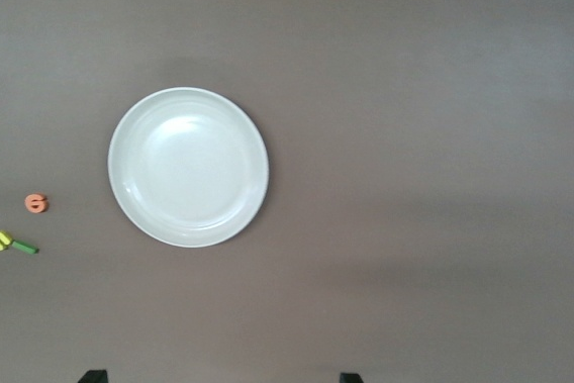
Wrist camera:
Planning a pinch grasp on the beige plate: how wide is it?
20.1 cm.
